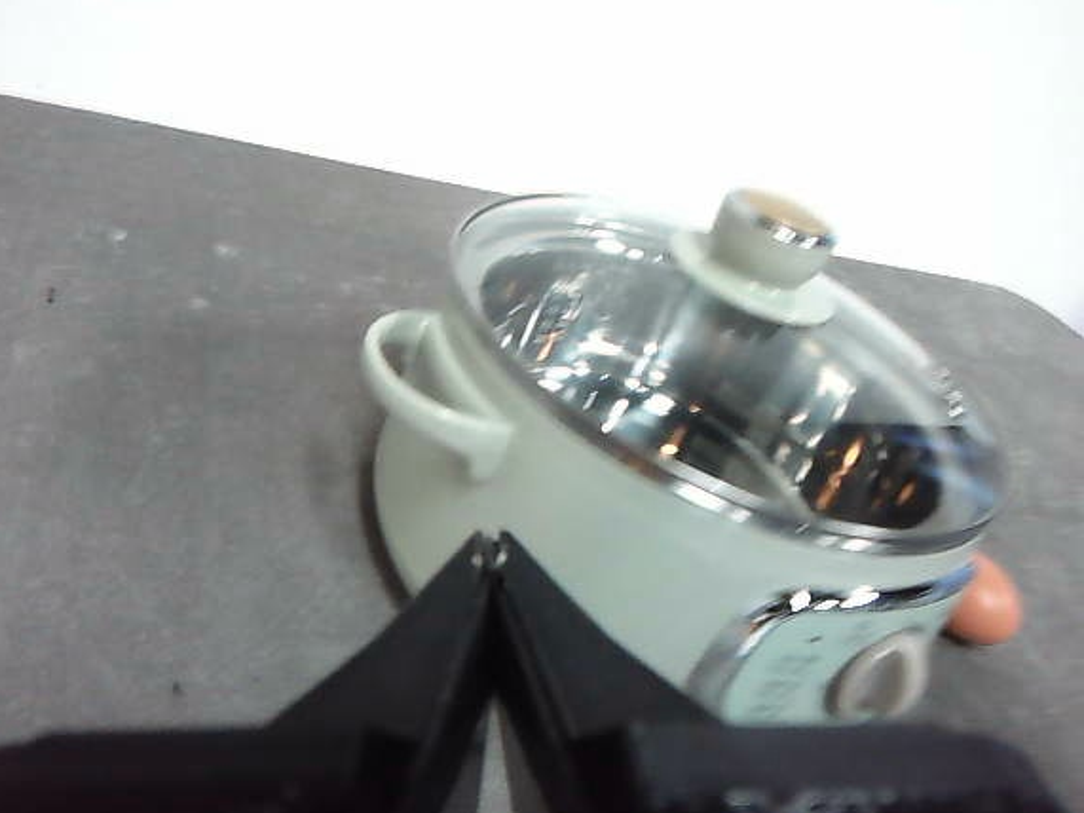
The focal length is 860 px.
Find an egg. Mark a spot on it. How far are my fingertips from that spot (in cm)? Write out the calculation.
Where the fingertips would meet: pixel (497, 594), depth: about 12.3 cm
Egg: pixel (986, 601), depth: about 45.5 cm
Forward = object depth - fingertip depth = 45.5 - 12.3 = 33.2 cm
Right of the fingertips: about 25.9 cm
Down from the fingertips: about 8.3 cm
Distance = sqrt(forward^2 + right^2 + down^2) = sqrt(33.2^2 + 25.9^2 + 8.3^2) = 42.9 cm
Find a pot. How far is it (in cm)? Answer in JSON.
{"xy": [629, 538], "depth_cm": 27.3}
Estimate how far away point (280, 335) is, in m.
0.51
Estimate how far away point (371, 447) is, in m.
0.45
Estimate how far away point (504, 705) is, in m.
0.11
